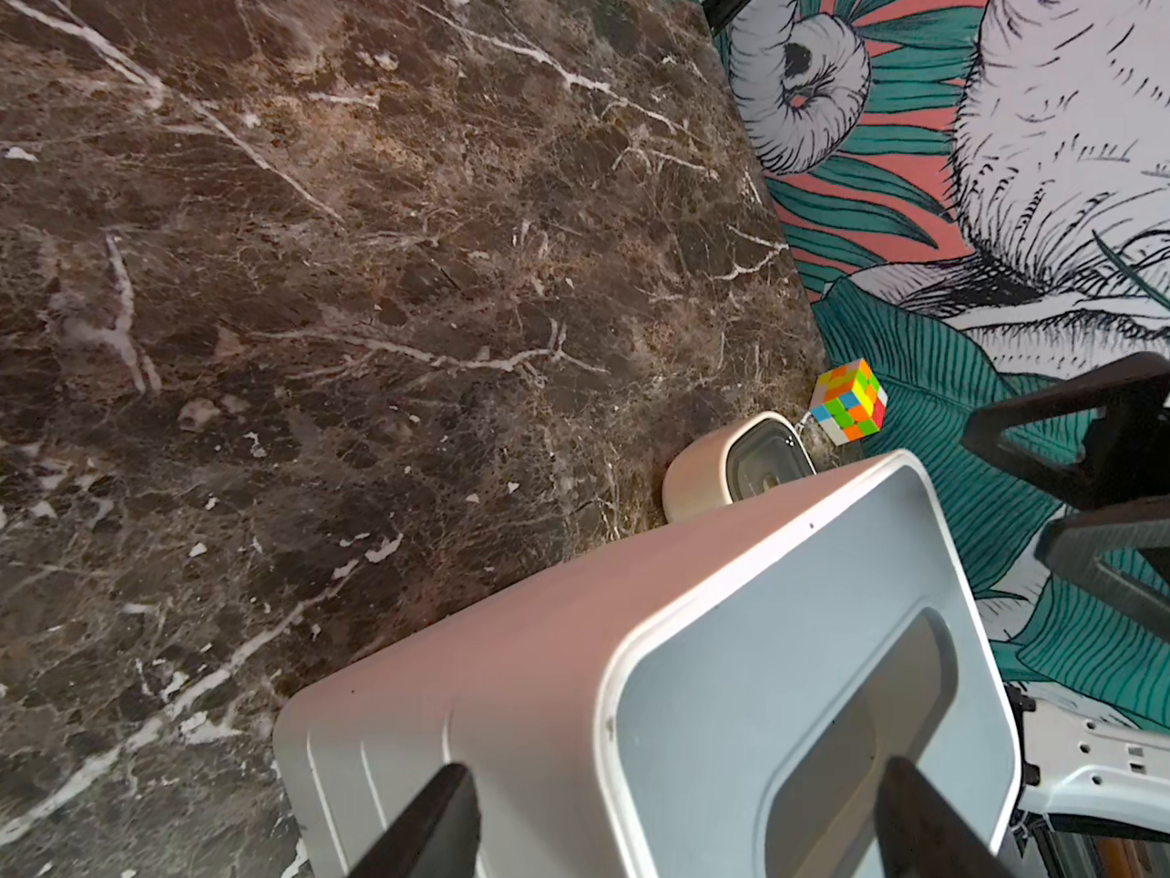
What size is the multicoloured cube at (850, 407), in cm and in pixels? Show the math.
Real size ≈ 7.6 cm
Opposite edges: (831, 369), (864, 435)
Size in the image = √((864 − 831)² + (435 − 369)²) = 74 px
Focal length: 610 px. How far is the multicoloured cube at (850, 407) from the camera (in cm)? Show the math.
Depth = focal length × real size ÷ size in the image = 610 × 7.6 ÷ 74 = 62.6 cm
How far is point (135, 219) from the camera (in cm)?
28.4
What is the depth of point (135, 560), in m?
0.25
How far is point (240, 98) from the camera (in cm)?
33.2
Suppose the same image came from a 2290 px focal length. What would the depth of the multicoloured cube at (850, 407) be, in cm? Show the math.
Depth = focal length × real size ÷ size in the image = 2290 × 7.6 ÷ 74 = 235.2 cm
